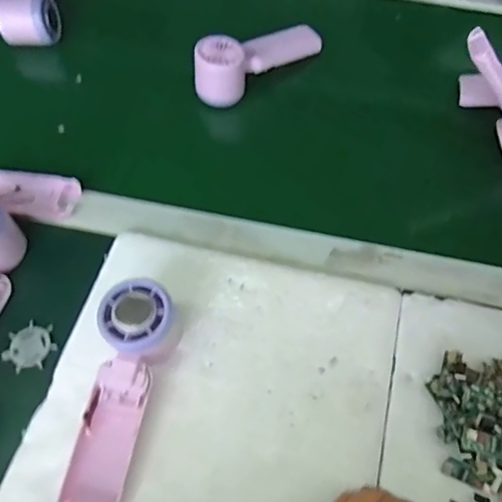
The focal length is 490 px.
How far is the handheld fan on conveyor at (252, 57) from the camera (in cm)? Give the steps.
Opposite edges: (193, 65), (321, 50)
True size ≈ 15.1 cm
Apparent size = √((321 − 193)² + (65 − 50)²) = 129 px
Distance = focal length × true size ÷ apparent size = 490 × 15.1 ÷ 129 = 57.4 cm
